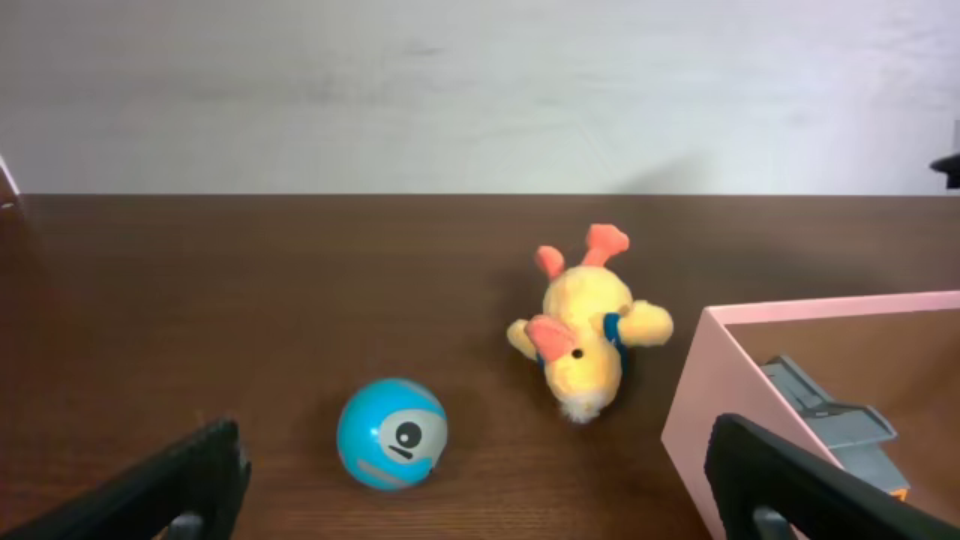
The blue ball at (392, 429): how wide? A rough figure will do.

2 inches.

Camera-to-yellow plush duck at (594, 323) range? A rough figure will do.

13 inches.

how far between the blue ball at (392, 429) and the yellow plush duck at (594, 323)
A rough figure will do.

6 inches.

